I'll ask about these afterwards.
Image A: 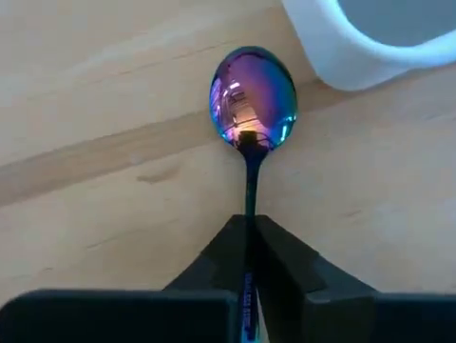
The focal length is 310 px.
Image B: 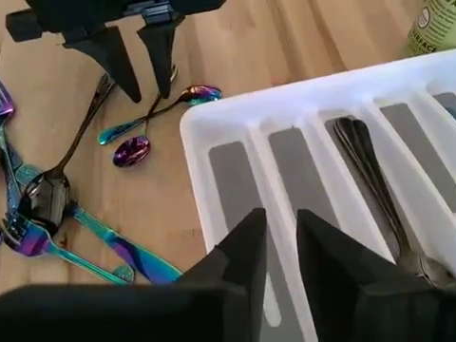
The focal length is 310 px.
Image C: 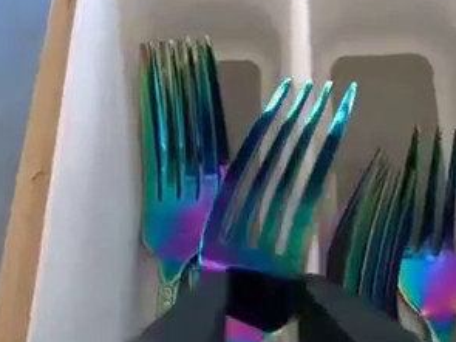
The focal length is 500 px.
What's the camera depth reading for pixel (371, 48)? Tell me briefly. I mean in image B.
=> Around 0.353 m.
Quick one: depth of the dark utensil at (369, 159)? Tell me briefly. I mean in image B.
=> Roughly 0.282 m.
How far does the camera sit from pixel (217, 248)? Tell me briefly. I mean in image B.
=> 0.075 m from the camera.
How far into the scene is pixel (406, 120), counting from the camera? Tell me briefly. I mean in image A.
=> About 0.113 m from the camera.
